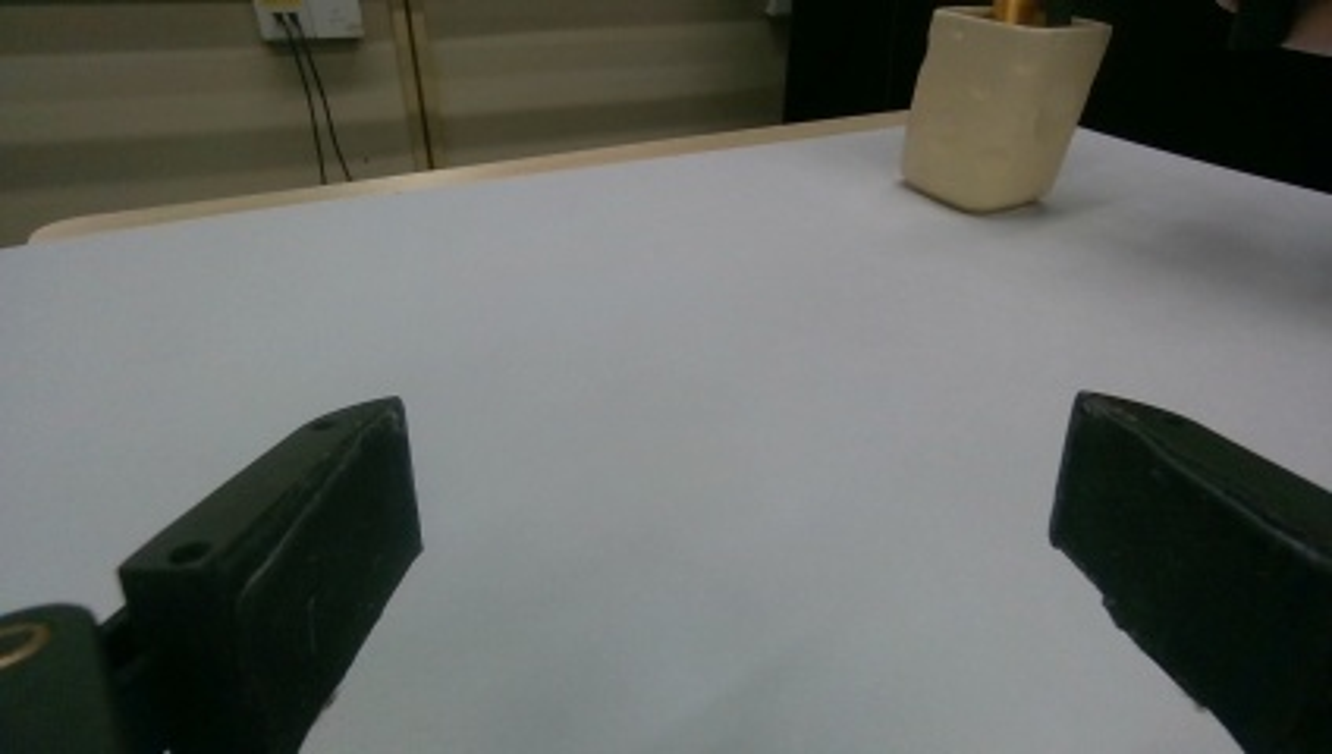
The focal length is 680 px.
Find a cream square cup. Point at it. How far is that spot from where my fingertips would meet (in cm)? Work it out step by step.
Where the fingertips would meet: at (725, 422), depth ≈ 11.4 cm
Cream square cup: at (1006, 80), depth ≈ 38.4 cm
Forward = object depth − fingertip depth = 38.4 − 11.4 = 27.0 cm
Right of the fingertips ≈ 18.3 cm
Down from the fingertips ≈ -17.6 cm
Total distance = √(forward² + right² + down²) = √(27.0² + 18.3² + (-17.6)²) = 37.1 cm
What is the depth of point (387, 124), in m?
1.382
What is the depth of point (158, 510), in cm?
20.5
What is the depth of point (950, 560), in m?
0.204
